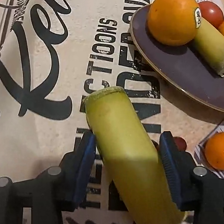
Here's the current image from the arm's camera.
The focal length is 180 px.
Quick one: depth of the tomato at (211,13)? -> 187 mm
100 mm: is the surface at (42,48) farther than that from the camera? True or false? -> true
What's the depth of the surface at (6,13) in this frame? -> 183 mm
Depth to the surface at (31,29), please. -> 165 mm
